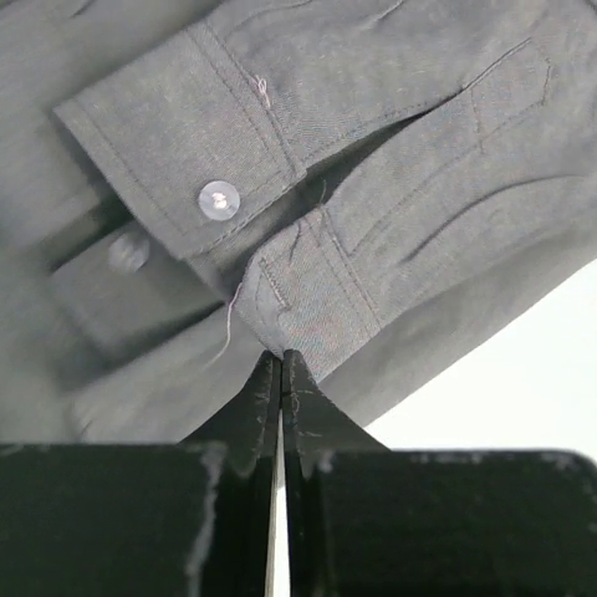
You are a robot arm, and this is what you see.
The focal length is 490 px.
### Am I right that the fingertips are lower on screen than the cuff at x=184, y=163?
yes

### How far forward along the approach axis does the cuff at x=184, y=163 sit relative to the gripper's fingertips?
1.7 in

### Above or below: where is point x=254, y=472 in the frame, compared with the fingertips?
below

